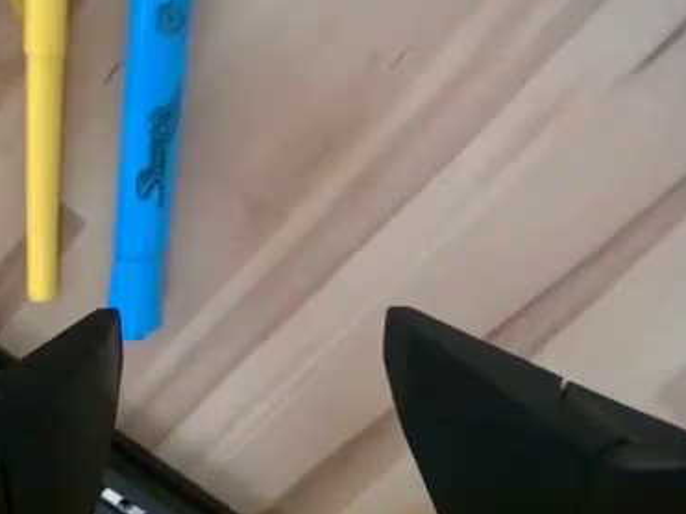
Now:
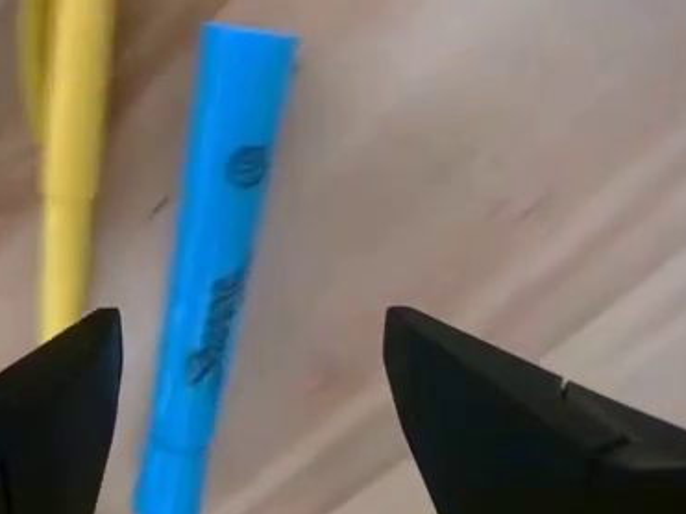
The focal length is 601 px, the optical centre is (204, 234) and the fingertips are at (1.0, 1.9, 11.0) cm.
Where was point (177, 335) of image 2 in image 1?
[129, 159]
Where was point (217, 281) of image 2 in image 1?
[156, 109]
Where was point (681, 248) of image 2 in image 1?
[520, 87]
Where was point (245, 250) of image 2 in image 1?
[176, 84]
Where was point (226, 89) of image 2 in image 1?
out of view
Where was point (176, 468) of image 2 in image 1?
[138, 273]
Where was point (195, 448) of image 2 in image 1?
[151, 257]
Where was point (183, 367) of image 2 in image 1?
[136, 185]
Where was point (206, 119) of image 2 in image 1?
out of view
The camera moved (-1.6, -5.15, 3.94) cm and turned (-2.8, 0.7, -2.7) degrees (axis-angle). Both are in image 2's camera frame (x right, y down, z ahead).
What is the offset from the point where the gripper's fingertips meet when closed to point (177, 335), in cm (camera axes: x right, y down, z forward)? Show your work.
In image 1: (129, 159)
Lens distortion: small
With the camera's turn undone = (129, 159) rotated by (2.8, -0.7, 2.7) degrees = (125, 125)
Disparity in y = 125 - 335 = -210 px
Pixels from centre = 125 - 234 = -109 px
Depth = (focal length × move down - pixels from centre × move ahead) / disparity = (601 × (-5.15) - (-109) × 3.94) / (-210) = (-3095.15 - (-429.46)) / (-210) = -2665.69 / (-210) = 12.7 cm
Right of the camera = (x - centre x) × depth / focal length = (177 - 204) × 12.7 / 601 = -0.6 cm
Down from the camera = (y - centre y) × depth / focal length = (335 - 234) × 12.7 / 601 = 2.1 cm
From the fingertips = (right, down, depth) - fingertips = (-0.6, 2.1, 12.7) - (1.0, 1.9, 11.0) = (-1.6, 0.2, 1.7) cm
Between the fingers? no
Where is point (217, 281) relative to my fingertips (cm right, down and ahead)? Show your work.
In image 1: (156, 109)
Lens distortion: small
With the camera's turn undone = (156, 109) rotated by (2.8, -0.7, 2.7) degrees = (155, 76)
Disparity in y = 76 - 281 = -205 px
Pixels from centre = 76 - 234 = -158 px
Depth = (focal length × move down - pixels from centre × move ahead) / disparity = (601 × (-5.15) - (-158) × 3.94) / (-205) = (-3095.15 - (-622.52)) / (-205) = -2472.63 / (-205) = 12.1 cm
Right of the camera = (x - centre x) × depth / focal length = (217 - 204) × 12.1 / 601 = 0.3 cm
Down from the camera = (y - centre y) × depth / focal length = (281 - 234) × 12.1 / 601 = 0.9 cm
From the fingertips = (right, down, depth) - fingertips = (0.3, 0.9, 12.1) - (1.0, 1.9, 11.0) = (-0.7, -1.0, 1.1) cm
Between the fingers? maybe
